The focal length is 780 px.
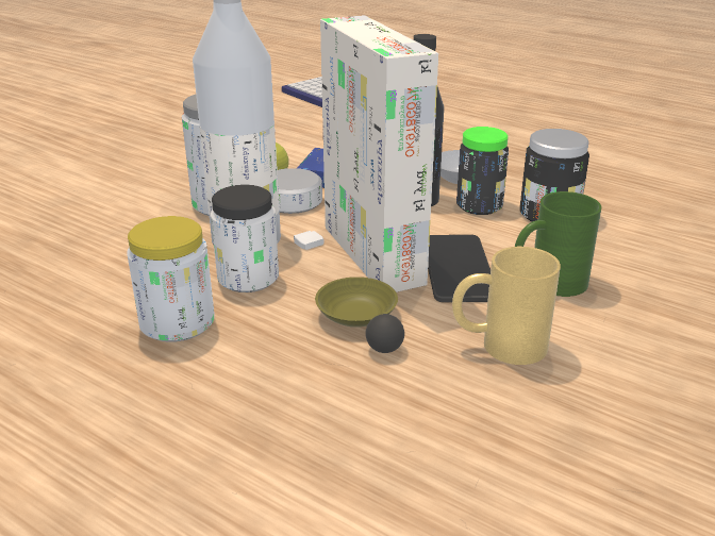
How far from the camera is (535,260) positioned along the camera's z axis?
2.576 ft

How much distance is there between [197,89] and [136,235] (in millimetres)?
211

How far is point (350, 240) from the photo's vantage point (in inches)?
37.71

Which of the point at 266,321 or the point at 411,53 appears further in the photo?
the point at 266,321

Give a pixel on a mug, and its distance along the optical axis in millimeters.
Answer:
(515, 304), 745 millimeters

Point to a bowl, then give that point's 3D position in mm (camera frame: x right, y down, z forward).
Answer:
[355, 300], at (-2, 36, 876)

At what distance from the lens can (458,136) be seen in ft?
4.416

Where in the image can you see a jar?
(245, 238)

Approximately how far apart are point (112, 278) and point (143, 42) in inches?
44.80

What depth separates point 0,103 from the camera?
1.485m

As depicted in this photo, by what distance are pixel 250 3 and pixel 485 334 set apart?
1780 mm

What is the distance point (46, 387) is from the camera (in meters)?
0.752

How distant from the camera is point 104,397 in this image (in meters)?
0.739

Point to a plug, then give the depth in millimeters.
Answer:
(309, 239), 992 millimeters

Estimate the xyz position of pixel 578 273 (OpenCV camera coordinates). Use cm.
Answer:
(25.1, 0.7, 87.7)

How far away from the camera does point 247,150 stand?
0.914 metres

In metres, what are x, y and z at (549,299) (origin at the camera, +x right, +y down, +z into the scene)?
(0.186, 0.030, 0.748)

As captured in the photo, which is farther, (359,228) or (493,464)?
(359,228)

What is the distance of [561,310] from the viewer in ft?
2.840

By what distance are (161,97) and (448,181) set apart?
0.658 metres
